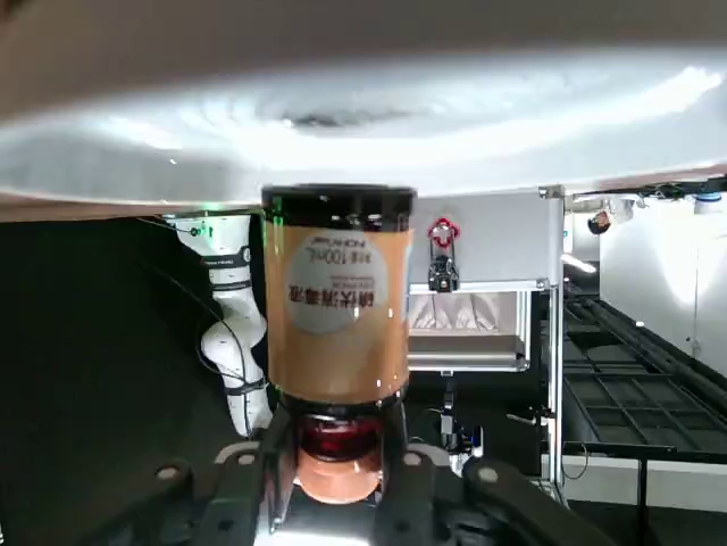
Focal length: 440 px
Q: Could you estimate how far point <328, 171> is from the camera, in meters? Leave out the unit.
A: 0.197
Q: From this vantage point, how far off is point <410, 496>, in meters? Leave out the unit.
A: 0.090
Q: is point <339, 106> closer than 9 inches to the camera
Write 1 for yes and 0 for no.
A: 1
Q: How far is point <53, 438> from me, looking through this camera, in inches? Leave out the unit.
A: 33.5
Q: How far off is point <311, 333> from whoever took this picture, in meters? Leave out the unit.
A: 0.114
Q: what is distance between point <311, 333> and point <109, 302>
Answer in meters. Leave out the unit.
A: 1.044
